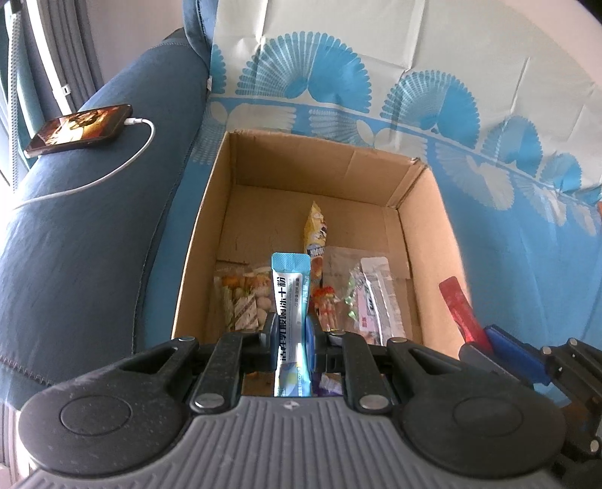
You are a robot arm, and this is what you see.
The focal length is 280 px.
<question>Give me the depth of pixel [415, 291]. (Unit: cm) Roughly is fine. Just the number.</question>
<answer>36</answer>
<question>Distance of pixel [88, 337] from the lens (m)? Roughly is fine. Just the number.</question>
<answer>0.20</answer>
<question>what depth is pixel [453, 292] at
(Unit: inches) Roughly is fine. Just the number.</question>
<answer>6</answer>
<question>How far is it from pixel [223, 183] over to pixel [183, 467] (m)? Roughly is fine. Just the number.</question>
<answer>0.34</answer>
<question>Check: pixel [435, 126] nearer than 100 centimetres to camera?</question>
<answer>yes</answer>
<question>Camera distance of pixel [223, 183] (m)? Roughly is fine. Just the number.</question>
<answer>0.34</answer>
